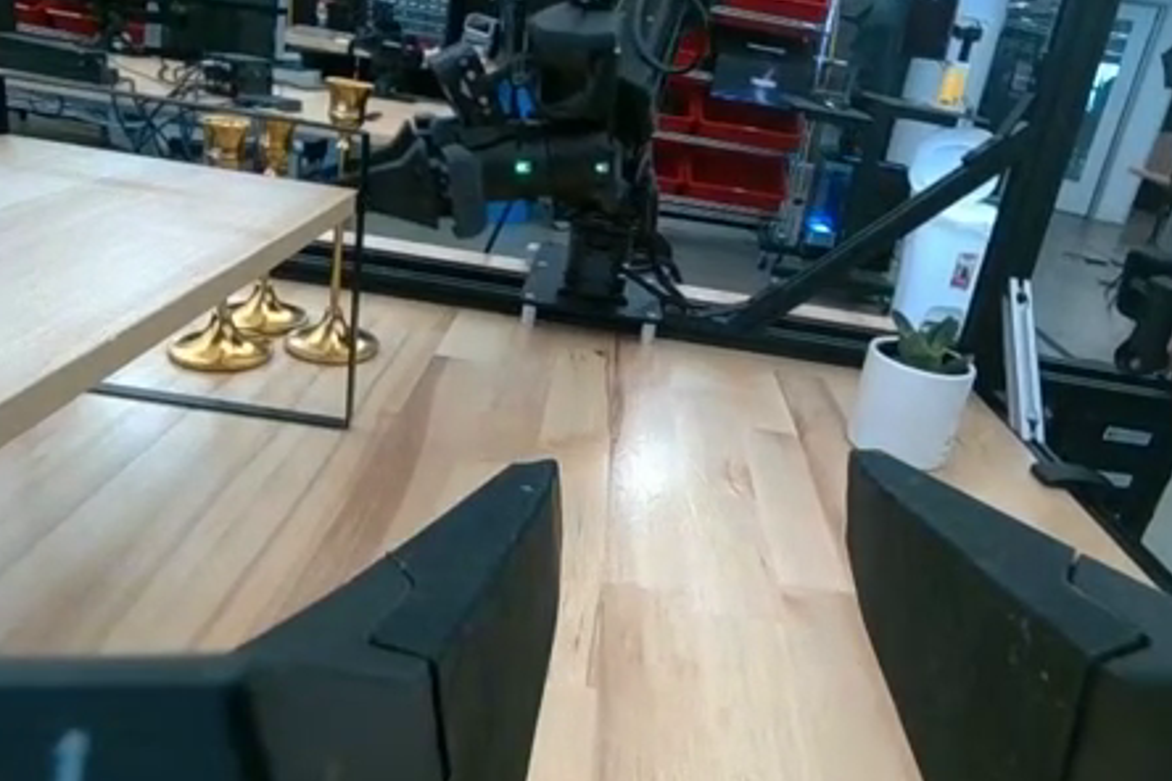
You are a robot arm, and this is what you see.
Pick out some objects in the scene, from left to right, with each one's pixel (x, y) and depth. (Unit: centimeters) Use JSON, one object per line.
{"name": "red plastic bin", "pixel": [62, 17], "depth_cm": 240.1}
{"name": "gold candlestick", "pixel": [217, 346], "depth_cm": 58.1}
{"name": "gold candlestick", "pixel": [262, 315], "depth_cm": 64.1}
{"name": "red plastic bin", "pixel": [724, 120], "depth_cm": 461.4}
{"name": "computer monitor", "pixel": [748, 72], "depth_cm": 453.1}
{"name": "red plastic bin", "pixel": [758, 183], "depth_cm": 473.6}
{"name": "potted plant", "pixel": [917, 386], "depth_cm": 59.0}

